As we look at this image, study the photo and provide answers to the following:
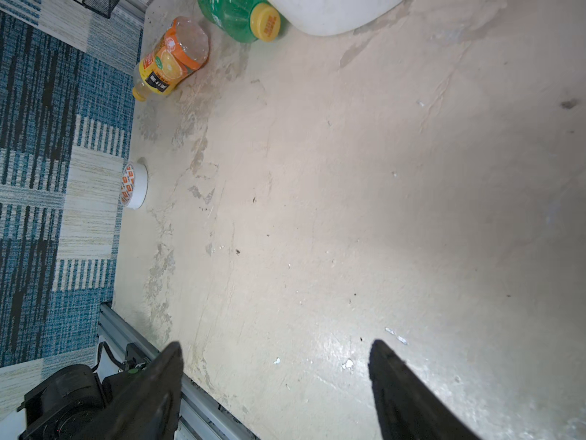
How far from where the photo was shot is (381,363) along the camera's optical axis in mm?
86

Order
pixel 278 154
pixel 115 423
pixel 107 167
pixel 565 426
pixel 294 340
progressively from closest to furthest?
pixel 115 423 → pixel 565 426 → pixel 294 340 → pixel 278 154 → pixel 107 167

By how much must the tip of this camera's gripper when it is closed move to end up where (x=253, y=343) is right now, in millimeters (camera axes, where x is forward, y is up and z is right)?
(185, -81, -37)

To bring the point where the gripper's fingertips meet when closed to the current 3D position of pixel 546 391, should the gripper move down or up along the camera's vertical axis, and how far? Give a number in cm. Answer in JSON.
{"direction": "down", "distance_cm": 3.9}

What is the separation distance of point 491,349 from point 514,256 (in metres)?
0.055

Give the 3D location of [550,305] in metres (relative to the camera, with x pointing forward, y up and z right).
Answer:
(0.150, -0.045, 0.143)

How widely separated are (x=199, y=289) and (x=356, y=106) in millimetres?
298

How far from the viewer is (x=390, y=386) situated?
0.264 feet

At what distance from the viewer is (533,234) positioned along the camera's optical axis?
0.513 ft

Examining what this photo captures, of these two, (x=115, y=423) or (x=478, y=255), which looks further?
(x=478, y=255)

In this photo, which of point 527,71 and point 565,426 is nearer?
point 565,426

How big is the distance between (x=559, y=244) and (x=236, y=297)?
0.279 m

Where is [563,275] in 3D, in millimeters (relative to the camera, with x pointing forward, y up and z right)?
(148, -29, 148)

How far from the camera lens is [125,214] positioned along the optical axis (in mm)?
553

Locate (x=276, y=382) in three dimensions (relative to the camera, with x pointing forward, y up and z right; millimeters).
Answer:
(257, -157, -18)

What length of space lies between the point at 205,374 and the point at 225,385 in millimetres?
43

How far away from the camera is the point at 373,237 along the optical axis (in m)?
0.211

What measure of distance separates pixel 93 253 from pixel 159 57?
480mm

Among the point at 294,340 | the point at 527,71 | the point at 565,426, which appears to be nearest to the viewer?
the point at 565,426

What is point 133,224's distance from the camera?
20.54 inches

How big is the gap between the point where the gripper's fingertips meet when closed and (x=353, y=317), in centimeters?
13.7

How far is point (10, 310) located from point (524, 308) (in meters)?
0.805

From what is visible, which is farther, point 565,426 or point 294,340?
point 294,340

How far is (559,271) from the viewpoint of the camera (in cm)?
14.9

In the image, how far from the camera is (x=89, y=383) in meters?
0.331

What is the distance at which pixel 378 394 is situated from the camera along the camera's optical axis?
90mm

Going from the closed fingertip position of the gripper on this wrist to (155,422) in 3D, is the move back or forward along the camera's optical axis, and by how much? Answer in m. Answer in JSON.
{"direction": "back", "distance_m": 0.019}
